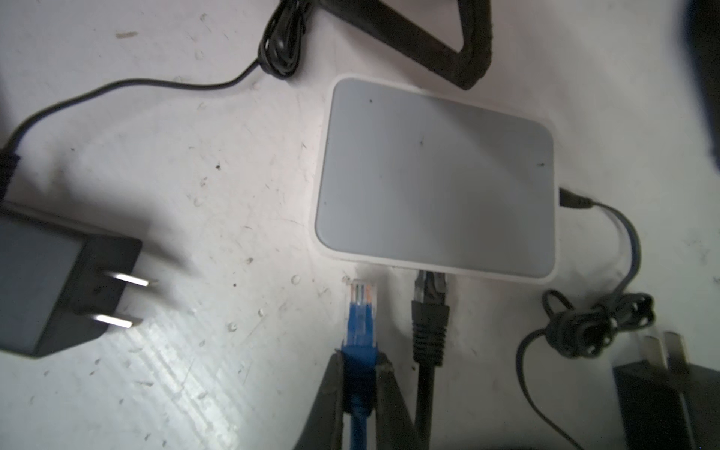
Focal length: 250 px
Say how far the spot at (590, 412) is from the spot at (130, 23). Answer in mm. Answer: Close to 270 millimetres.
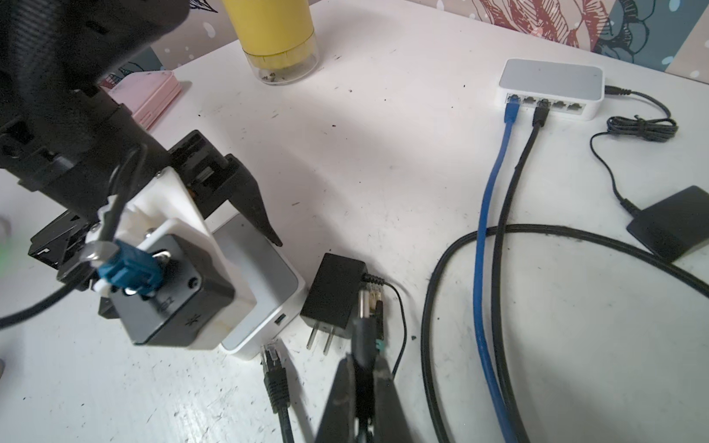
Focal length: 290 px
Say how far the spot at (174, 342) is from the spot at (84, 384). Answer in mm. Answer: Close to 189 millimetres.
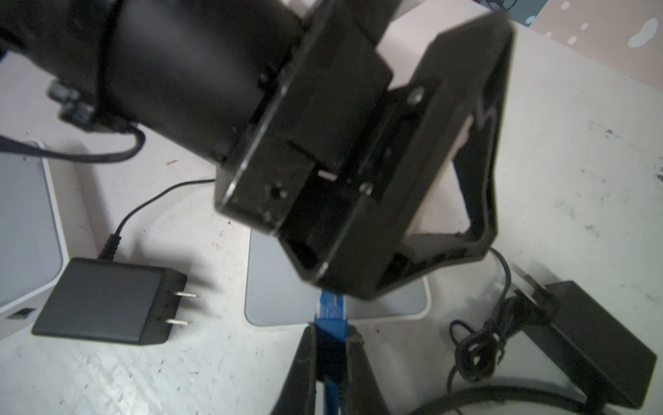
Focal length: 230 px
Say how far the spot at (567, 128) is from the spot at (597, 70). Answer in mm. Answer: Close to 127 millimetres.
